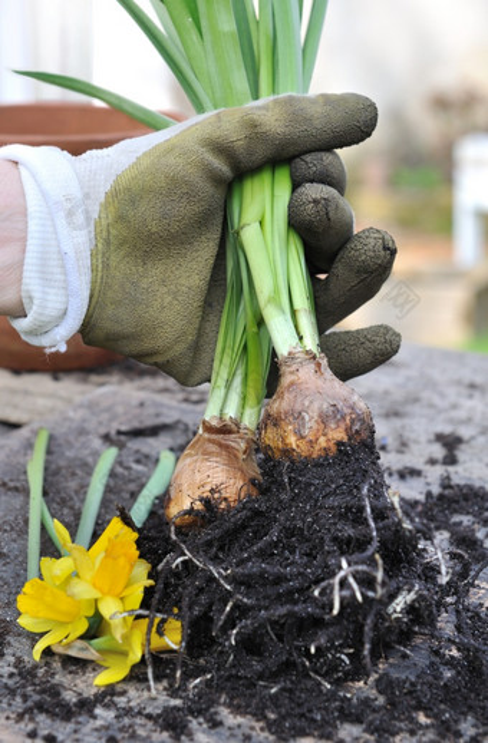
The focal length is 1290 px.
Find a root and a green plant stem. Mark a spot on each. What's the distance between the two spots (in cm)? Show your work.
Root: pixel (293, 577), depth: about 51.5 cm
Green plant stem: pixel (36, 501), depth: about 61.7 cm
Offset in the image plane: about 12.0 cm
Depth offset = 61.7 - 51.5 = 10.2 cm
Straight-line distance = sqrt(offset in the image plane^2 + depth offset^2) = sqrt(12.0^2 + 10.2^2) = 15.7 cm
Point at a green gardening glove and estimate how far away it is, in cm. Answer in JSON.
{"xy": [190, 224], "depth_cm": 61.8}
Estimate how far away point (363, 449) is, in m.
0.559
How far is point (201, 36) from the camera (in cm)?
63.3
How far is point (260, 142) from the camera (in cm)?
59.9
